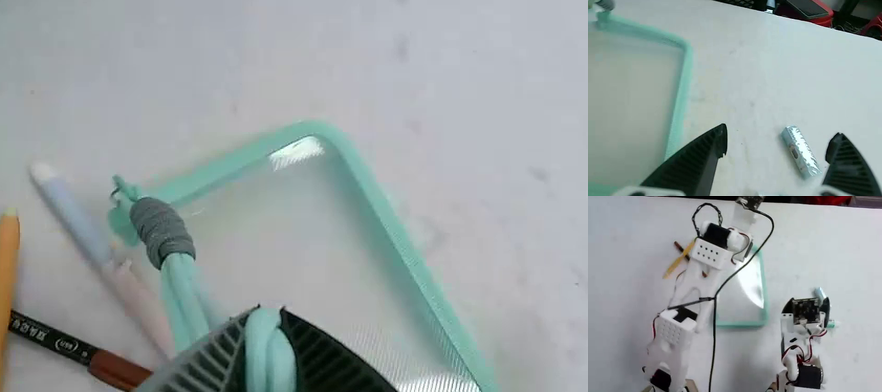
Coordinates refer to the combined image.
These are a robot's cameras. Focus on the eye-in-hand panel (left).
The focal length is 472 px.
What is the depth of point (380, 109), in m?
0.26
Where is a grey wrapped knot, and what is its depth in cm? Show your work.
Location: (160, 224)
Opposite edges: (141, 240), (183, 220)
Apparent size = sqrt((183 - 141)^2 + (240 - 220)^2) = 47 px
Real size: about 1.6 cm
Depth = focal length * real size / apparent size = 472 * 1.6 / 47 = 16.1 cm
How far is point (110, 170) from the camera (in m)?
0.26
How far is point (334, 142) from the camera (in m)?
0.26
